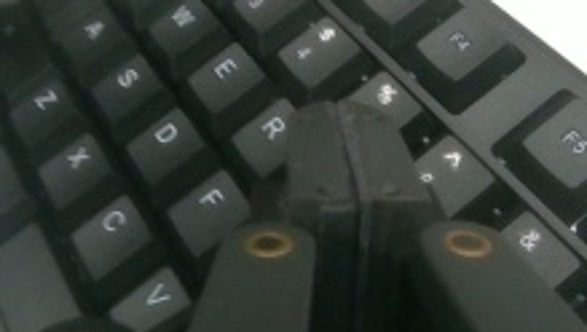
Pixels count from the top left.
What's the distance to point (54, 4) from the camera position?
a) 3.0 in b) 5.8 in

b

What's the distance to point (28, 60) from the camera position?
a) 10.1 in b) 18.2 in c) 5.6 in

c

What's the distance to point (301, 204) from the camera position?
a) 2.9 in b) 1.5 in

a

What's the distance to point (389, 279) from the camera position?
a) 5.9 in b) 3.1 in

b

